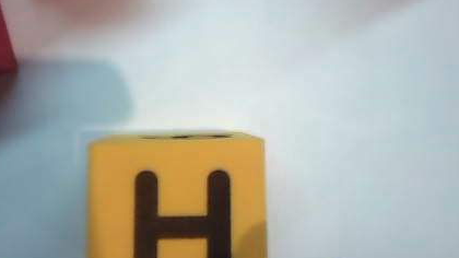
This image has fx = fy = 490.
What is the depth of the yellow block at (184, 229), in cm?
13.3
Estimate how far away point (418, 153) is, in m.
0.192
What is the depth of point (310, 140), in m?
0.190
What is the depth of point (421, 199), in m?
0.191
